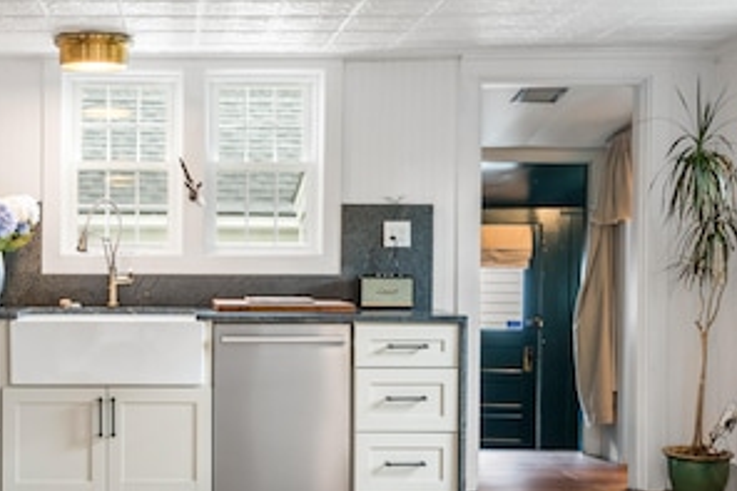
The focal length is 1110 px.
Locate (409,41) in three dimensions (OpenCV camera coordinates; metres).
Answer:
(0.19, -0.98, 5.53)

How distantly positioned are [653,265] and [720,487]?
1165 millimetres

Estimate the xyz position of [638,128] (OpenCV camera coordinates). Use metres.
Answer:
(1.39, -0.61, 6.17)

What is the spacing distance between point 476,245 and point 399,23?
140 cm

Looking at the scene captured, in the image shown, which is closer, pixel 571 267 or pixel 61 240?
pixel 61 240

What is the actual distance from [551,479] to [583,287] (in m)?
1.63

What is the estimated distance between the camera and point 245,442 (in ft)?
16.8

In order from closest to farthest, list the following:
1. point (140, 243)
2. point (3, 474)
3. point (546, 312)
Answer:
point (3, 474) < point (140, 243) < point (546, 312)

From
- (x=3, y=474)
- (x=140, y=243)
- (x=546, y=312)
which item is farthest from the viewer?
(x=546, y=312)

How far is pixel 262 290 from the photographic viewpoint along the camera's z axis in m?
5.82

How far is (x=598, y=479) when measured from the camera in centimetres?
652

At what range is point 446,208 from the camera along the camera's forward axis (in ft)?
19.5

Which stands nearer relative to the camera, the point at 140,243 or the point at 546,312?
the point at 140,243

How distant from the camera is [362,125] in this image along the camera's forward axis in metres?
5.89

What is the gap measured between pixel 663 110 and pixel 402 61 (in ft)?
4.53

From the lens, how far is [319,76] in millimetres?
5920

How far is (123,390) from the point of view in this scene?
500cm

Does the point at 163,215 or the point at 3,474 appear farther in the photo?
the point at 163,215

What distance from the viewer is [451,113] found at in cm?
595

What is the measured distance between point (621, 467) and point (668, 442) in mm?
904

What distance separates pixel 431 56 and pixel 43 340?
8.09ft

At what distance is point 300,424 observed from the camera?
5150mm

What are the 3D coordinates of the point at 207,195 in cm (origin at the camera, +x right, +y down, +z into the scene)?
(-84, -26, 583)
